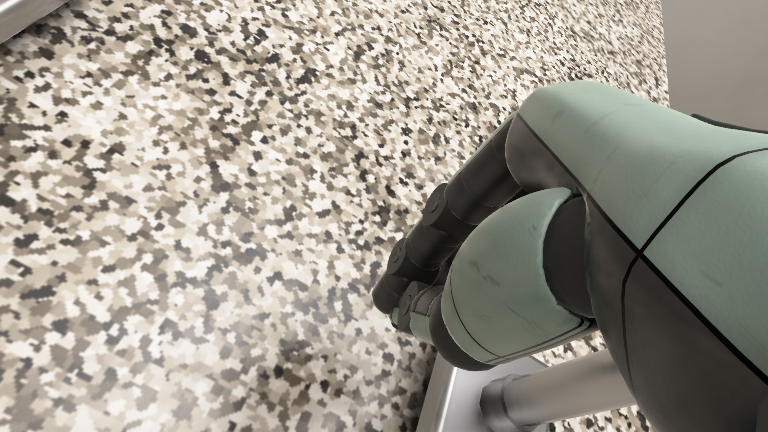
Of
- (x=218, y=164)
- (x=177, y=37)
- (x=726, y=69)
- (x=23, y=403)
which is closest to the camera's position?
(x=23, y=403)

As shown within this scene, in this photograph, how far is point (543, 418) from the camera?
0.645 ft

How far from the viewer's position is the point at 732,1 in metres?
1.197

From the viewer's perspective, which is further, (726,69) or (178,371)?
(726,69)

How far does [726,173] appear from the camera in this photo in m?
0.063

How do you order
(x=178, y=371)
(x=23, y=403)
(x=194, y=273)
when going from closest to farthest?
(x=23, y=403) < (x=178, y=371) < (x=194, y=273)

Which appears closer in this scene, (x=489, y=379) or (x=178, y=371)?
(x=178, y=371)

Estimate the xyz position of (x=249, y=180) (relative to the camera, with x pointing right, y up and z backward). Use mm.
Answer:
(-67, 18, -250)

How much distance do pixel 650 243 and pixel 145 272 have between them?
195 mm

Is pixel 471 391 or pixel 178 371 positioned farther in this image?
pixel 471 391

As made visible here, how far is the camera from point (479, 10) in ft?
1.463

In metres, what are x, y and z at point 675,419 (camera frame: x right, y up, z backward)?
(0.037, -0.026, -0.063)

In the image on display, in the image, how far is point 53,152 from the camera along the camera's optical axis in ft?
0.693

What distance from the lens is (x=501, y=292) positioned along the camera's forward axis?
0.095 metres

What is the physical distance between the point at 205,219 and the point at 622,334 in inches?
7.78

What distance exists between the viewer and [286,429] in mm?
204

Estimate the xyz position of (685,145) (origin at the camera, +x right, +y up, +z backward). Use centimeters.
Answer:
(4.4, 1.0, -7.3)

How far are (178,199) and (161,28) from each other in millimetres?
105

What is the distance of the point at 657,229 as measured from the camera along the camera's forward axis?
66 mm

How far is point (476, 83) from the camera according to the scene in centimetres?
38.9

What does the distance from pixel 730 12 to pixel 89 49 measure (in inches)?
56.83

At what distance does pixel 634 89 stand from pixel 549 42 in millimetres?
118

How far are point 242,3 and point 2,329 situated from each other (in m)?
0.220
